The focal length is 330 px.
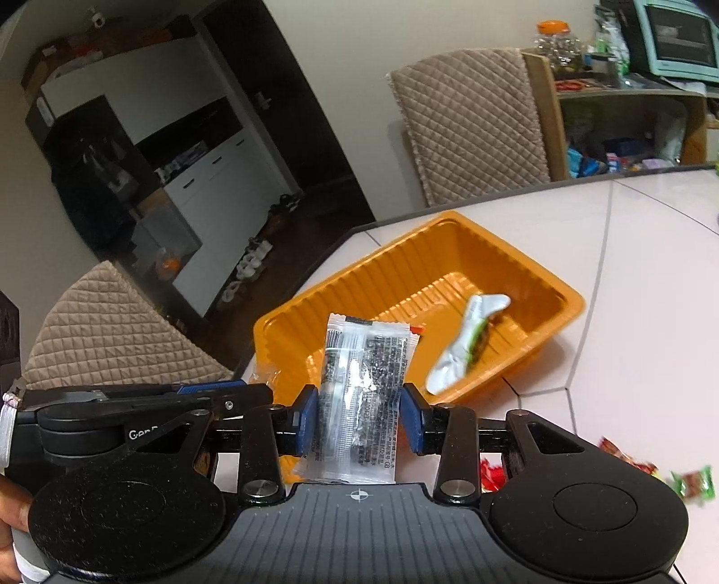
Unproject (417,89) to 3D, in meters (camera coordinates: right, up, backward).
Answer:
(0.178, 0.678, -0.858)

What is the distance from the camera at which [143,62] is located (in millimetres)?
1555

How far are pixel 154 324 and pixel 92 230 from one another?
1.423m

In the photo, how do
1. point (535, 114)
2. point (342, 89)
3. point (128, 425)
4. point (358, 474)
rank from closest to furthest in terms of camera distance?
point (128, 425) < point (358, 474) < point (535, 114) < point (342, 89)

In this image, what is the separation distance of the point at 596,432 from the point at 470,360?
0.132 metres

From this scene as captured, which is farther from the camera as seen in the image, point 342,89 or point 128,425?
point 342,89

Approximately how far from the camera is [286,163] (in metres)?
2.965

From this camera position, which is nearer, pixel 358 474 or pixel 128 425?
pixel 128 425

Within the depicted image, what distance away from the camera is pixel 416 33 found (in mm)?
864

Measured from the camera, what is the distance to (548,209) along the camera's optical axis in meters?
0.416

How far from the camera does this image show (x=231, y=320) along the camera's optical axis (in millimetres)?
2040

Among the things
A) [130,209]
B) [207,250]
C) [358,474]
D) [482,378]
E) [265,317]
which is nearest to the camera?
[358,474]

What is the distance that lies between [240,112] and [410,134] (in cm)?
235.4

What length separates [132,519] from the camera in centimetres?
4.0

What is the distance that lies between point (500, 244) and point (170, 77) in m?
2.791

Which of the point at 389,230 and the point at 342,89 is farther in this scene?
the point at 342,89

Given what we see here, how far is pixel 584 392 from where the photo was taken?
0.771 feet

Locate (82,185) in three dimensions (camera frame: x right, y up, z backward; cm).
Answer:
(-173.1, 79.0, -146.1)

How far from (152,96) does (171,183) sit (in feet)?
2.408

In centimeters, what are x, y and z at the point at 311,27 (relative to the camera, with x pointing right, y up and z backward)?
(-17.6, 104.8, -90.2)

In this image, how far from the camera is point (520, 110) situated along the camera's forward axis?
2.648 ft

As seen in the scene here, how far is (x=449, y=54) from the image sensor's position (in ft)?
2.501

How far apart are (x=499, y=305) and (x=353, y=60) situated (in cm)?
115.1
